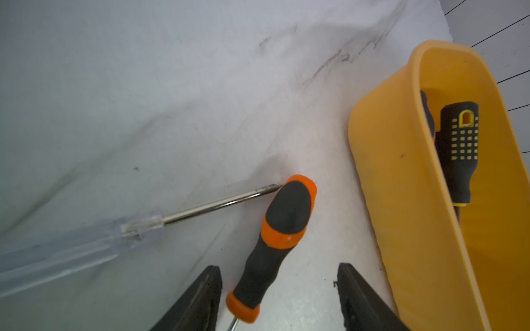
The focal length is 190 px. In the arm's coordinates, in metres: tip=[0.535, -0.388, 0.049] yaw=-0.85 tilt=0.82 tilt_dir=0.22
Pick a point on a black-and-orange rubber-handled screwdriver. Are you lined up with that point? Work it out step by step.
Black-and-orange rubber-handled screwdriver: at (275, 238)
Going straight down, the gripper lands at: (271, 270)
Offset right in the image: about 0.000 m
Offset up in the image: about 0.016 m
Image right, in the arm's axes = (cos(yaw), sin(yaw)) = (cos(-0.85), sin(-0.85)) = (0.660, -0.751)
Image up, in the arm's axes = (-sin(yaw), cos(yaw)) = (0.751, 0.660)
Move = offset right * image right + offset up * image up = 0.000 * (0.660, -0.751) + 0.016 * (0.751, 0.660) = (0.012, 0.011) m
New position = tip + move = (0.535, -0.388) + (0.012, 0.011) = (0.547, -0.377) m
Distance to move = sqrt(0.012^2 + 0.011^2) = 0.016 m
Lined up (within 0.02 m)? 0.016 < 0.02, so yes
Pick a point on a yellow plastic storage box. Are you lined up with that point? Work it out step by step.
Yellow plastic storage box: at (387, 171)
Going straight down, the gripper lands at: (271, 270)
Offset right in the image: about 0.082 m
Offset up in the image: about 0.054 m
Image right, in the arm's axes = (cos(yaw), sin(yaw)) = (cos(-0.85), sin(-0.85)) = (0.660, -0.751)
Image up, in the arm's axes = (-sin(yaw), cos(yaw)) = (0.751, 0.660)
Move = offset right * image right + offset up * image up = 0.082 * (0.660, -0.751) + 0.054 * (0.751, 0.660) = (0.095, -0.026) m
New position = tip + move = (0.535, -0.388) + (0.095, -0.026) = (0.630, -0.414) m
Distance to move = sqrt(0.095^2 + (-0.026)^2) = 0.098 m
Lined up (within 0.02 m)? 0.098 >= 0.02, so no
